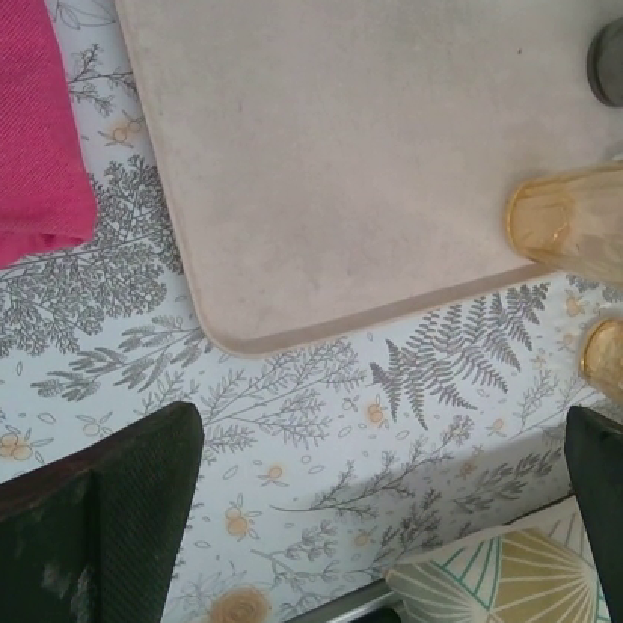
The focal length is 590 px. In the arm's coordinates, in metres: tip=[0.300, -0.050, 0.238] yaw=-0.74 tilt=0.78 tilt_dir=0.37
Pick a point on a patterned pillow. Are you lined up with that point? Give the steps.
Patterned pillow: at (504, 604)
Going straight down, the gripper lands at: (230, 308)
Offset right in the image ≈ 0.145 m
Offset up in the image ≈ -0.183 m
Image right, in the arm's axes = (cos(yaw), sin(yaw)) = (cos(-0.74), sin(-0.74)) = (0.738, -0.674)
Image up, in the arm's axes = (-sin(yaw), cos(yaw)) = (0.674, 0.738)
Move = offset right × image right + offset up × image up = 0.145 × (0.738, -0.674) + (-0.183) × (0.674, 0.738) = (-0.016, -0.233) m
Goal = tip + move = (0.300, -0.050) + (-0.016, -0.233) = (0.284, -0.283) m
Length of the move = √((-0.016)² + (-0.233)²) = 0.234 m
Lined up (within 0.02 m)? 0.234 ≥ 0.02, so no
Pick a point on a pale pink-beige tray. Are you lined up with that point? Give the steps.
Pale pink-beige tray: at (349, 125)
Going straight down, the gripper lands at: (230, 308)
Offset right in the image ≈ 0.076 m
Offset up in the image ≈ 0.109 m
Image right, in the arm's axes = (cos(yaw), sin(yaw)) = (cos(-0.74), sin(-0.74)) = (0.738, -0.674)
Image up, in the arm's axes = (-sin(yaw), cos(yaw)) = (0.674, 0.738)
Move = offset right × image right + offset up × image up = 0.076 × (0.738, -0.674) + 0.109 × (0.674, 0.738) = (0.130, 0.029) m
Goal = tip + move = (0.300, -0.050) + (0.130, 0.029) = (0.430, -0.021) m
Length of the move = √(0.130² + 0.029²) = 0.133 m
Lined up (within 0.02 m)? 0.133 ≥ 0.02, so no
